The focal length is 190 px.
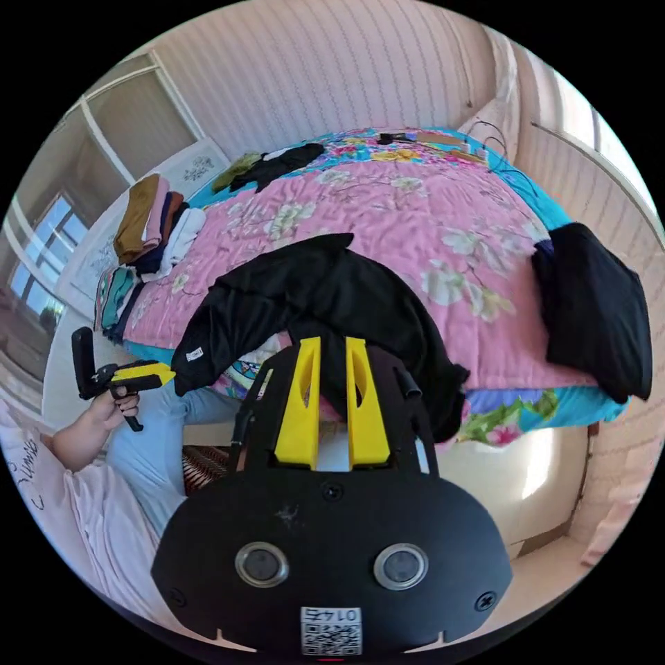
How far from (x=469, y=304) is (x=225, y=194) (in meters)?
1.35

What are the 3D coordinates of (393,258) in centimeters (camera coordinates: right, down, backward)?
(11.3, -15.0, -33.5)

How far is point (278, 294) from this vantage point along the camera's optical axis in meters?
0.33

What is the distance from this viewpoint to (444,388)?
21.2 cm

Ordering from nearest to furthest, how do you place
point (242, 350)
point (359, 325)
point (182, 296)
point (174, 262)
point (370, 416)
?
point (370, 416)
point (359, 325)
point (242, 350)
point (182, 296)
point (174, 262)

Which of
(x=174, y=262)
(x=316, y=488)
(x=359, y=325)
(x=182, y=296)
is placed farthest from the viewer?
(x=174, y=262)

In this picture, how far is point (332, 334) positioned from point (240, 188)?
3.773 feet

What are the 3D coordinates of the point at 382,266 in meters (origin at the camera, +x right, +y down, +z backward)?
(0.082, -0.120, -0.303)

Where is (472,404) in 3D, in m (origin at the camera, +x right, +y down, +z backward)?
(0.198, 0.094, -0.225)

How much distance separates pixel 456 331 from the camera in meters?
0.26

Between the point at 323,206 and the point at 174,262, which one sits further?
the point at 174,262

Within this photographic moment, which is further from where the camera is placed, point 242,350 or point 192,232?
point 192,232

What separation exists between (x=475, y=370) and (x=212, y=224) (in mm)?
1014

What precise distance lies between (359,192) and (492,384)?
1.892 feet

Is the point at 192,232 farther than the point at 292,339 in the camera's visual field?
Yes

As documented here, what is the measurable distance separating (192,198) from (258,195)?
1.18 m

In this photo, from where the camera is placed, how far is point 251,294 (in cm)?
33.4

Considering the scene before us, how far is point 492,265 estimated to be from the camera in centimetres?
28.0

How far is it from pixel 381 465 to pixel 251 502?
4.3 centimetres

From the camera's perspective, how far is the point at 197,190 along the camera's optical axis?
1.17 metres

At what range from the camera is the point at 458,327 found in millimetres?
257

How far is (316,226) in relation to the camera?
17.45 inches

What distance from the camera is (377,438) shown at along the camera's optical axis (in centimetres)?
6.3
